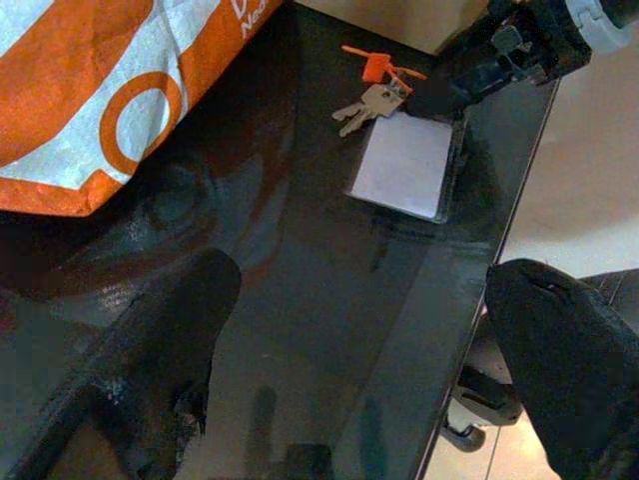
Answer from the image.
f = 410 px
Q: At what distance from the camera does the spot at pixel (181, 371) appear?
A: I'd estimate 6.9 cm.
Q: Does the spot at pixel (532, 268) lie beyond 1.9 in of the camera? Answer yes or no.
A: Yes
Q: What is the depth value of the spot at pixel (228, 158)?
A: That's 26.7 cm.
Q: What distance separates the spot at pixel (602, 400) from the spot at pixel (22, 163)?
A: I get 21.0 cm.
